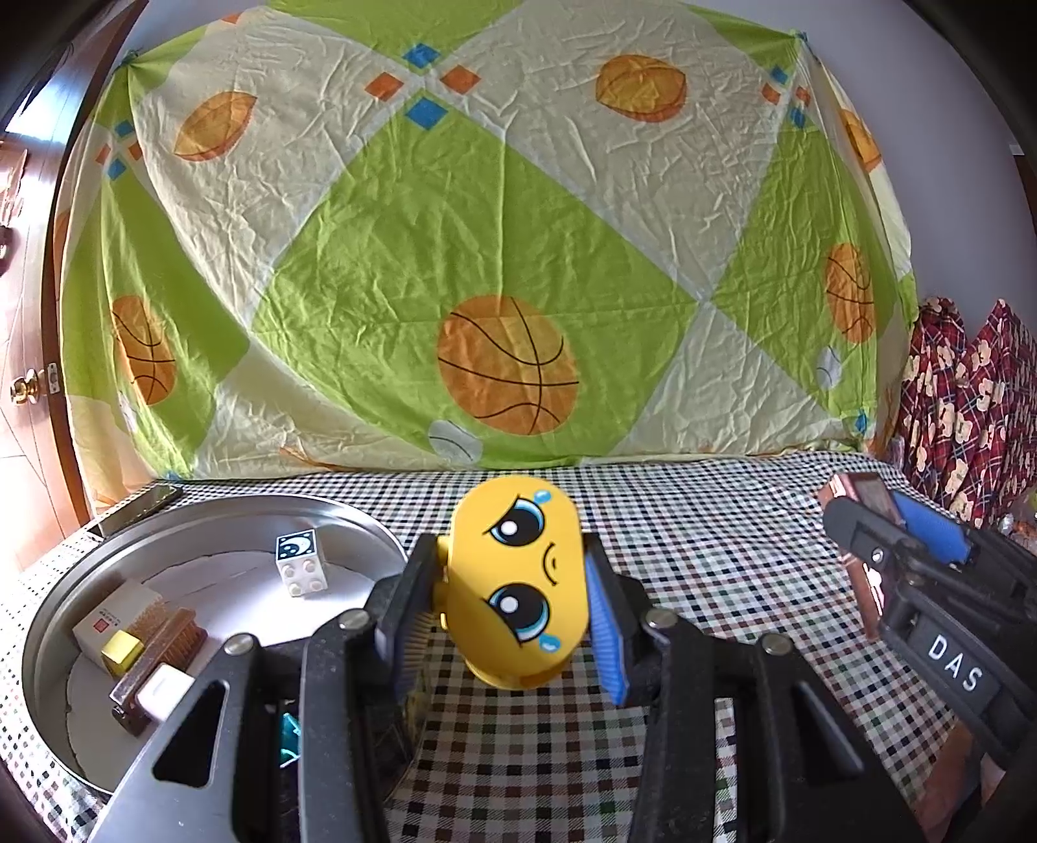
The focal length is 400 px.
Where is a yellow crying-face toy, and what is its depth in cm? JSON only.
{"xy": [512, 598], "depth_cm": 9.9}
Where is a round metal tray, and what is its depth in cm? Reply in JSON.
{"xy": [246, 522], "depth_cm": 26.8}
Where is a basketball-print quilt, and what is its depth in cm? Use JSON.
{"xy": [361, 232], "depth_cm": 36.0}
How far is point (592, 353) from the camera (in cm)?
42.7
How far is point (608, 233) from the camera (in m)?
0.385
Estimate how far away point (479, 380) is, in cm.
42.7
